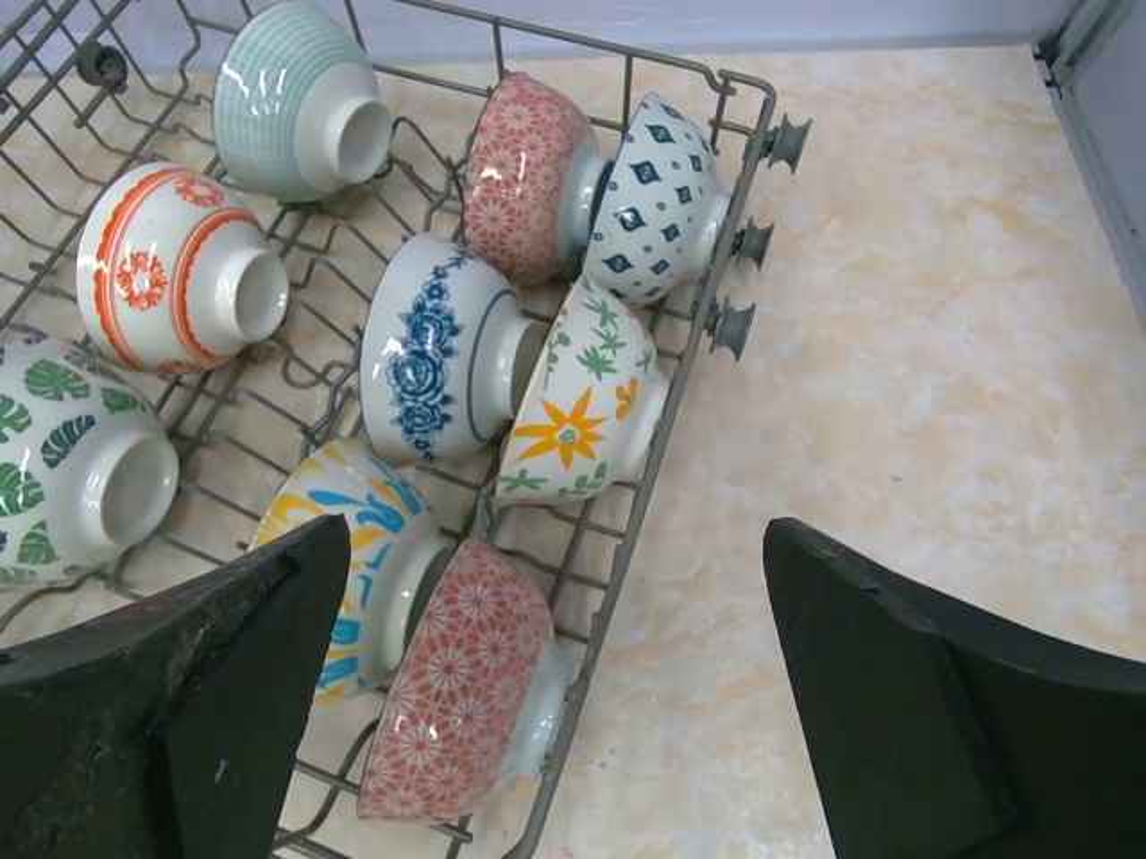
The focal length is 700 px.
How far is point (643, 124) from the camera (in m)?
0.330
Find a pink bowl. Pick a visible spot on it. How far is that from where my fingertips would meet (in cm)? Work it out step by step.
Where the fingertips would meet: pixel (554, 530), depth ~ 14.9 cm
Pink bowl: pixel (478, 688), depth ~ 23.8 cm
Forward = object depth - fingertip depth = 23.8 - 14.9 = 8.9 cm
Right of the fingertips ~ -2.8 cm
Down from the fingertips ~ 6.6 cm
Distance = sqrt(forward**2 + right**2 + down**2) = sqrt(8.9**2 + (-2.8)**2 + 6.6**2) = 11.4 cm
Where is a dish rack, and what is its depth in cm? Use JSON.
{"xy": [248, 419], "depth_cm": 40.9}
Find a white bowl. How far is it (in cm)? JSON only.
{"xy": [663, 210], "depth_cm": 33.2}
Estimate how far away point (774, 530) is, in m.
0.145
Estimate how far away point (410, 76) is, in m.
0.507
